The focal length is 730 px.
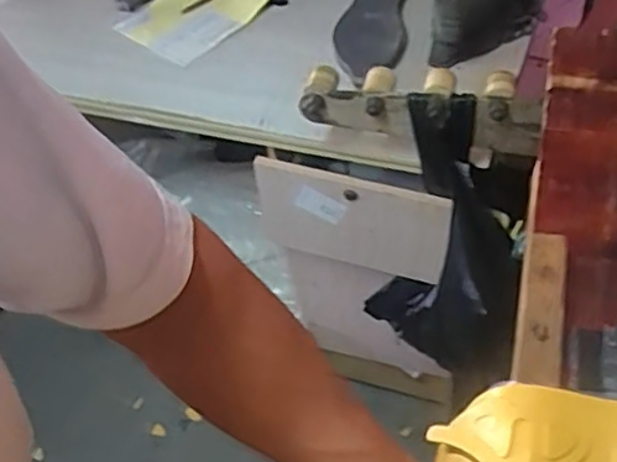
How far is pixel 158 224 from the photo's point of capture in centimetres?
37.7

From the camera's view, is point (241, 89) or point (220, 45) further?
point (220, 45)

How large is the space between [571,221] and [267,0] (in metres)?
0.81

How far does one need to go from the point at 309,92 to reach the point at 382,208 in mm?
206

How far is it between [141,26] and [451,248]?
68.6cm

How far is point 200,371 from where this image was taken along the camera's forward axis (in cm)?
40.7

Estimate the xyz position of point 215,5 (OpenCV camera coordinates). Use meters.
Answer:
(-0.166, -0.405, 1.315)

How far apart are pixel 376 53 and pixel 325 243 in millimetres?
302

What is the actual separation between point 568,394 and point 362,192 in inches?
21.26

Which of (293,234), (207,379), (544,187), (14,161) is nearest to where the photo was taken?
(14,161)

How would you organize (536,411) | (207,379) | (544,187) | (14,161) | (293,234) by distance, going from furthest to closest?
(293,234) > (544,187) > (536,411) > (207,379) > (14,161)

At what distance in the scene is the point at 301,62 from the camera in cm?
115.0

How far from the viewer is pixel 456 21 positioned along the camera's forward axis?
1003mm

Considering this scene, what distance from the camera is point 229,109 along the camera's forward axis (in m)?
1.10

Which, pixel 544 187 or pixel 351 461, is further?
pixel 544 187

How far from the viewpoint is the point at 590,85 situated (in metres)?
0.80

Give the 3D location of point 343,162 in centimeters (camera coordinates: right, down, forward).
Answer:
(5.0, -9.8, 104.1)

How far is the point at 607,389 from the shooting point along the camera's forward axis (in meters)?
0.55

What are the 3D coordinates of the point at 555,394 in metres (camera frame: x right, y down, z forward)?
(0.183, 0.121, 0.532)

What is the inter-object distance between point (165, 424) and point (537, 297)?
115.9 centimetres

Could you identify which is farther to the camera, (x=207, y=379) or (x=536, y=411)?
(x=536, y=411)

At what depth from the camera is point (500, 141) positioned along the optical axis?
894mm

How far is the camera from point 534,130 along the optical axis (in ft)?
2.83
